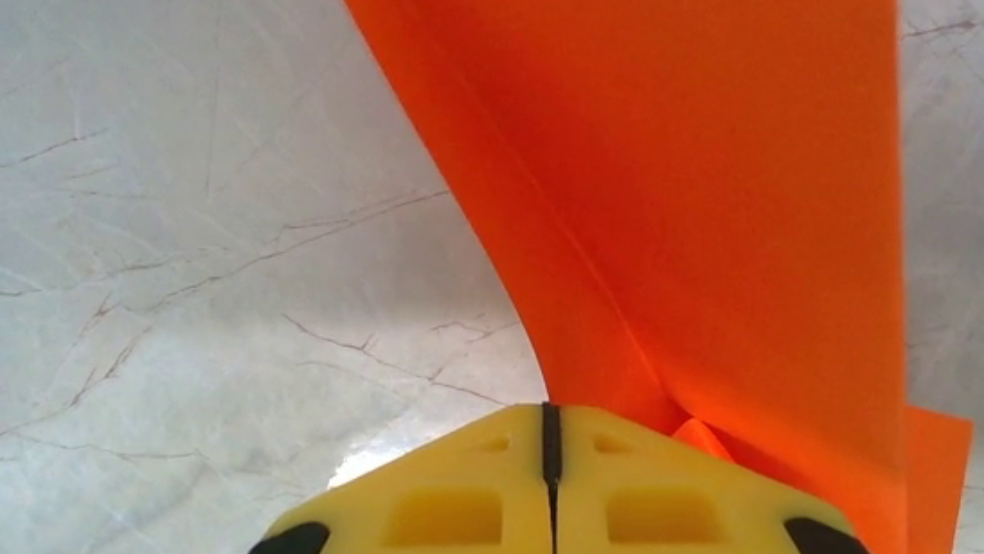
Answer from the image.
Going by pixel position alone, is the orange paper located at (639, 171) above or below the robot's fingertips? Above
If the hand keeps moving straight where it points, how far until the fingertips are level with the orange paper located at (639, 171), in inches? 1.8 in
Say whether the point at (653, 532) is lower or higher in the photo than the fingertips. Lower
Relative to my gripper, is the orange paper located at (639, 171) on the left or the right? Right
